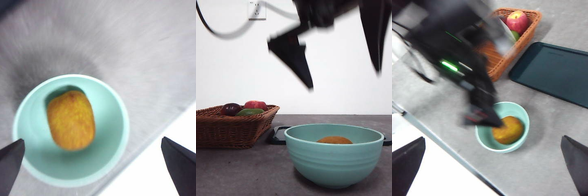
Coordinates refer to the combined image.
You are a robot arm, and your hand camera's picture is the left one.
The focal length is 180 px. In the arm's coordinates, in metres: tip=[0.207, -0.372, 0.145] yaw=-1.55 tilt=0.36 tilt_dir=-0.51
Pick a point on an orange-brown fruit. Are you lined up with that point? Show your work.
Orange-brown fruit: pixel (71, 120)
Going straight down, the gripper lands at: (80, 121)
Error right in the image ≈ -0.010 m
Error up in the image ≈ 0.001 m
Image right, in the arm's axes = (cos(yaw), sin(yaw)) = (cos(-1.55), sin(-1.55)) = (0.021, -1.000)
Image up, in the arm's axes = (-sin(yaw), cos(yaw)) = (1.000, 0.021)
Move = error right × image right + error up × image up = -0.010 × (0.021, -1.000) + 0.001 × (1.000, 0.021) = (0.001, 0.010) m
Target = tip + move = (0.207, -0.372) + (0.001, 0.010) = (0.208, -0.362) m
Distance to move = √(0.001² + 0.010²) = 0.010 m
Lined up (within 0.02 m)? 0.010 < 0.02, so yes
